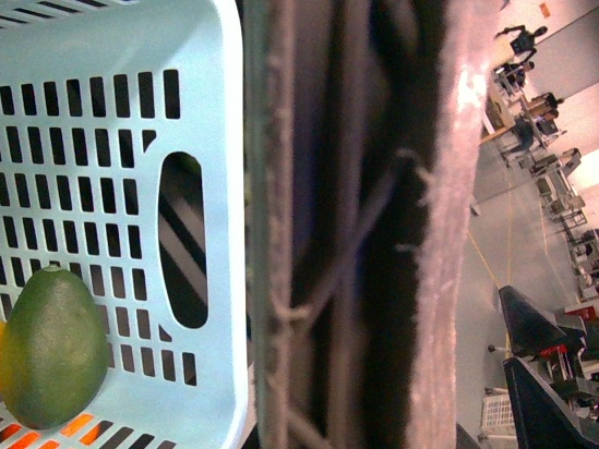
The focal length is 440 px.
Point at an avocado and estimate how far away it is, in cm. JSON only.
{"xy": [52, 351], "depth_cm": 25.5}
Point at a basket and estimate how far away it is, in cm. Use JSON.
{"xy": [102, 155], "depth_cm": 26.2}
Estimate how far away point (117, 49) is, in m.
0.237
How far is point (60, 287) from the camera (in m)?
0.270
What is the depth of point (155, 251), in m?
0.271
